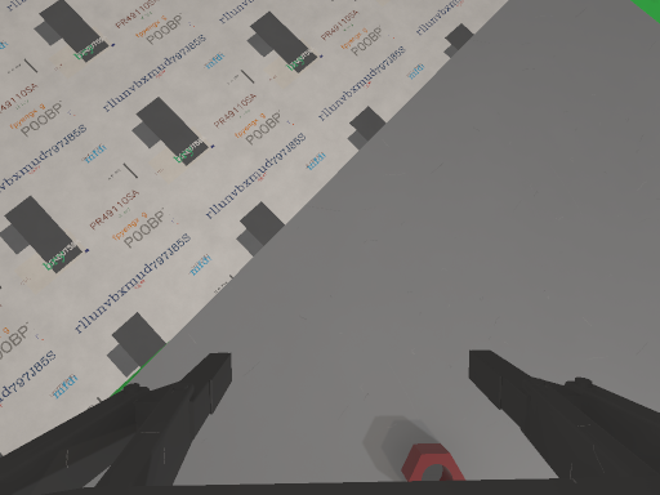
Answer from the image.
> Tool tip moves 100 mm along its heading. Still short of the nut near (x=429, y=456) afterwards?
no
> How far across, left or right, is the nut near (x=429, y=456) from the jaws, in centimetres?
right 5.5 cm
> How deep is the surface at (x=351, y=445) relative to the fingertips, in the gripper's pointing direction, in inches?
3.2 in
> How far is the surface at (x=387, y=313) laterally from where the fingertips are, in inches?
right 1.3 in
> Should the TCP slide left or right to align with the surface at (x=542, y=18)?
right
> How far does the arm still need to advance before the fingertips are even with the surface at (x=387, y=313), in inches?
4.0 in
